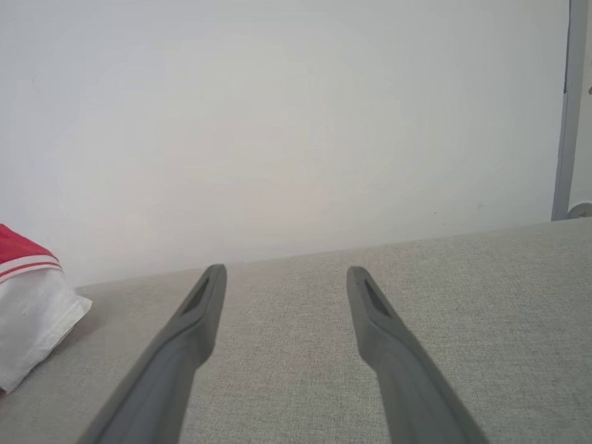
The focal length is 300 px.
Q1. What is the depth separation between pixel (x=568, y=324) and pixel (x=222, y=36), the farther of the two?
[A] 142 mm
[B] 212 mm
A1. B

Q2. Distance, pixel (x=222, y=36) to pixel (x=28, y=155)?
[A] 700 mm
[B] 1121 mm
[C] 437 mm
A2. C

Q3. How far back from the lens is pixel (x=561, y=185)?
[A] 459 mm
[B] 801 mm
A3. A

Q4. Quick one: pixel (x=555, y=285) or pixel (x=229, y=306), which is farther out from the camera?
[A] pixel (x=229, y=306)
[B] pixel (x=555, y=285)
A4. A

Q5. Pixel (x=145, y=297) or pixel (x=28, y=155): which one is nearer the camera?
[A] pixel (x=28, y=155)
[B] pixel (x=145, y=297)
A5. B

